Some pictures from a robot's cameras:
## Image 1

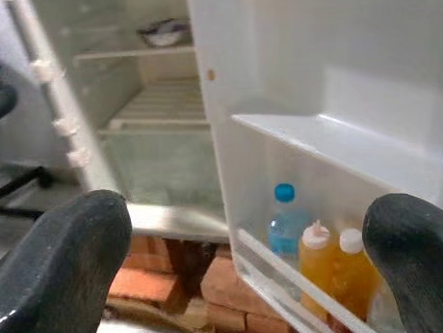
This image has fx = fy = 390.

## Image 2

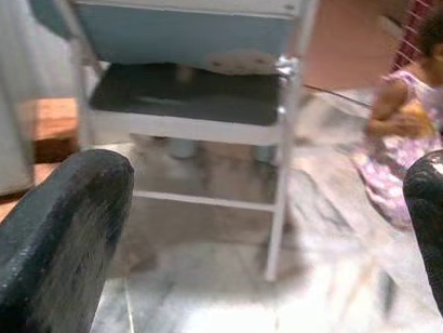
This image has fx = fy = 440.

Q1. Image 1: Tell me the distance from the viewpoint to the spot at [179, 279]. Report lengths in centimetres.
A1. 100.4 cm

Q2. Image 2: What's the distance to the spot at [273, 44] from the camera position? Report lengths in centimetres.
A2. 79.9 cm

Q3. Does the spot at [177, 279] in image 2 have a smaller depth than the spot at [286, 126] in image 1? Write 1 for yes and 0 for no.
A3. 0

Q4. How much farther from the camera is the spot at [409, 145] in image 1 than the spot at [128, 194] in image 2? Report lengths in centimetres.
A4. 29.4 cm

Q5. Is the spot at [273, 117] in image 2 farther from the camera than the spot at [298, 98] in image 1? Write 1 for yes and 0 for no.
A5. 1

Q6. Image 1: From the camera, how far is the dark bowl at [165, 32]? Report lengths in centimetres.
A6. 77.5 cm

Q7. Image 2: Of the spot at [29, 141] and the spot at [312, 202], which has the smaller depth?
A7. the spot at [29, 141]

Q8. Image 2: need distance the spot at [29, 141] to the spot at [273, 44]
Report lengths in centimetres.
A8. 54.4 cm

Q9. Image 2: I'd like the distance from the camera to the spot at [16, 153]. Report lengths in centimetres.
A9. 84.1 cm

